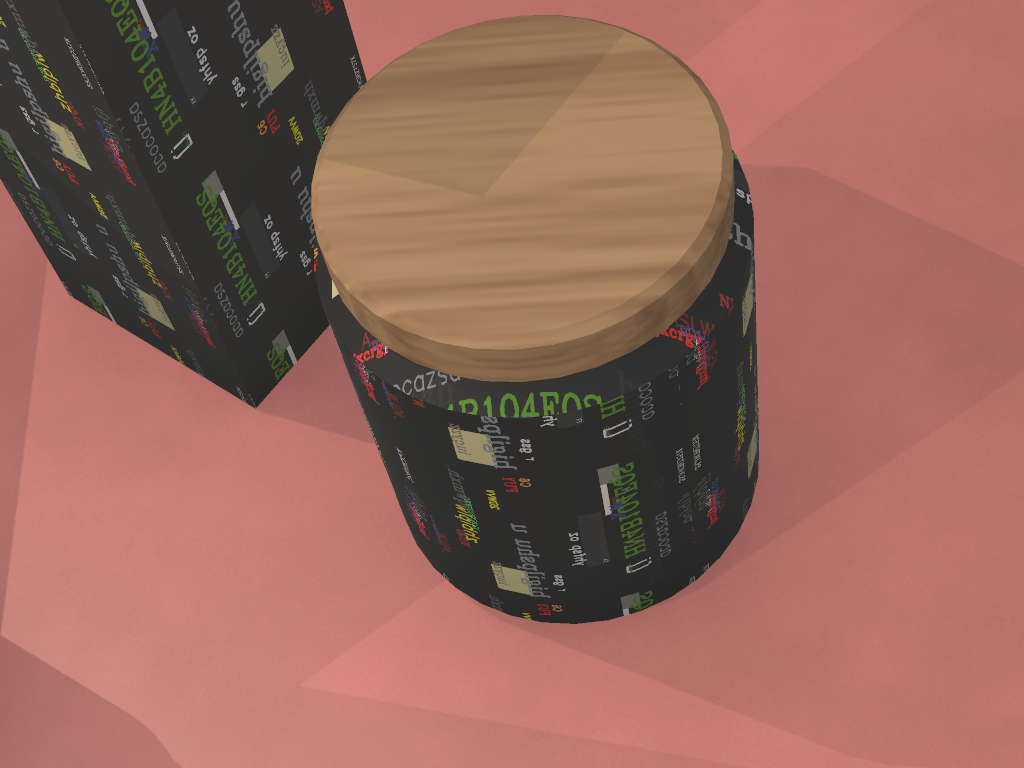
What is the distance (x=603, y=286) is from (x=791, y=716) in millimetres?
129

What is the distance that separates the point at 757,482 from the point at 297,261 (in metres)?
0.127

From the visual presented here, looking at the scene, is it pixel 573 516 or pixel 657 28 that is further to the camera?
pixel 657 28

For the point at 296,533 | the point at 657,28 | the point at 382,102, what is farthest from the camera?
the point at 657,28

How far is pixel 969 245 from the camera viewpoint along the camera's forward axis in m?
0.459

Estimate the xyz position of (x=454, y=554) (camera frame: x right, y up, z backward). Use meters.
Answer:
(-0.013, -0.039, -0.399)

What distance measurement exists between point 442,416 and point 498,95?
0.065m

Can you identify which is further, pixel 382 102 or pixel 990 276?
pixel 990 276

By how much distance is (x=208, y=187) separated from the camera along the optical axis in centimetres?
39.9

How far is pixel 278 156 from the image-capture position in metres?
0.416

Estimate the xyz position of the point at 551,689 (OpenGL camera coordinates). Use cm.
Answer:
(0.9, -7.1, -40.8)

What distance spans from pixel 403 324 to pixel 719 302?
2.42 inches

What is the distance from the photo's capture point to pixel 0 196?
20.14 inches

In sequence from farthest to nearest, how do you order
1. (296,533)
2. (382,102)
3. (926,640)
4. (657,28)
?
1. (657,28)
2. (296,533)
3. (926,640)
4. (382,102)

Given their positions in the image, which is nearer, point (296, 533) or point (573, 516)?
point (573, 516)

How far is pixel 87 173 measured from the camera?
1.312 ft

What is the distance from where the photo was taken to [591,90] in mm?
346

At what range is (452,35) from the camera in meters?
0.359

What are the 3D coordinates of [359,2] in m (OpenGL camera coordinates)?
(-0.046, 0.116, -0.534)

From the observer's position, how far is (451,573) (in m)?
0.412

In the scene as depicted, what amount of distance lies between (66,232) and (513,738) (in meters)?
0.169

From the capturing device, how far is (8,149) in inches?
16.63
